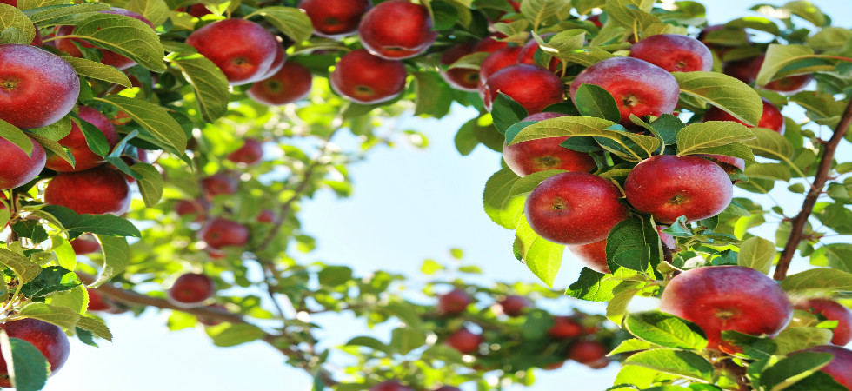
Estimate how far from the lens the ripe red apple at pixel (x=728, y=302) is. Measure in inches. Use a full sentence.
Relative to the camera, the ripe red apple at pixel (x=728, y=302) sits at a depth of 21.8 inches.
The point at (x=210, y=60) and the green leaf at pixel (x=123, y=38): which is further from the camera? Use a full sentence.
For the point at (x=210, y=60) versus the green leaf at pixel (x=123, y=38), the deeper object is the point at (x=210, y=60).
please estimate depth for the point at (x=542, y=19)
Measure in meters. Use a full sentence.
Along the camera's viewing axis, the point at (x=542, y=19) is 0.846 meters out.
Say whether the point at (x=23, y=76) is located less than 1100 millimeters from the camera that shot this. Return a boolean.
true
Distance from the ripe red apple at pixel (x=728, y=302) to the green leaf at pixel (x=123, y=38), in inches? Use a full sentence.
The estimated distance from the ripe red apple at pixel (x=728, y=302) to the green leaf at pixel (x=123, y=38) is 17.3 inches.
